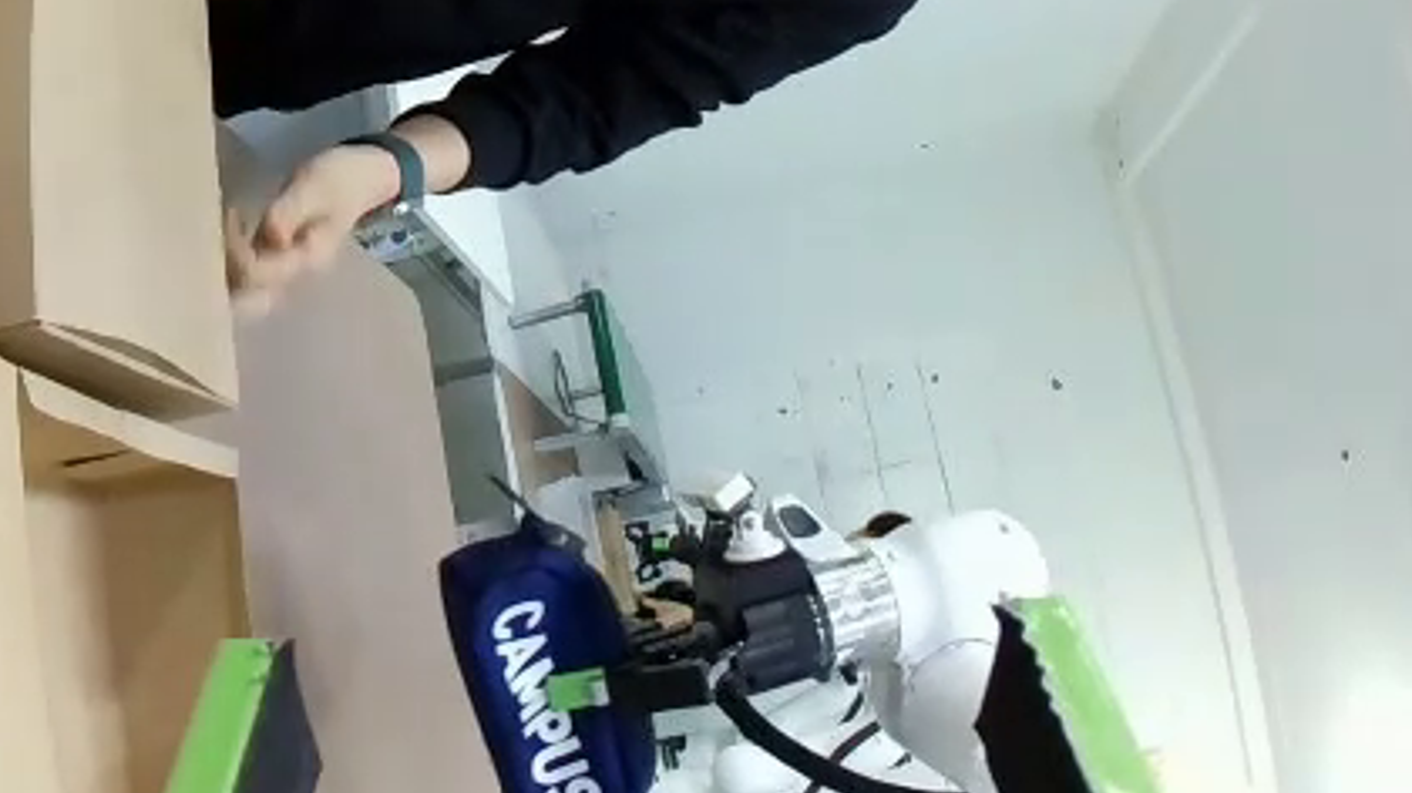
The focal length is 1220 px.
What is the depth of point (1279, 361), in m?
2.953
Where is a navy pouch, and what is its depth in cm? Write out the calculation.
Location: (539, 670)
Edge pixels: (474, 713), (611, 668)
Size in the image = √((611 - 474)² + (713 - 668)²) = 144 px
Actual size ≈ 9.1 cm
Distance from the camera = focal length · actual size / size in the image = 1220 · 9.1 / 144 = 77.1 cm
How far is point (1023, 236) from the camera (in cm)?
385.4
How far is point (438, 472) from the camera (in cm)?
125.1
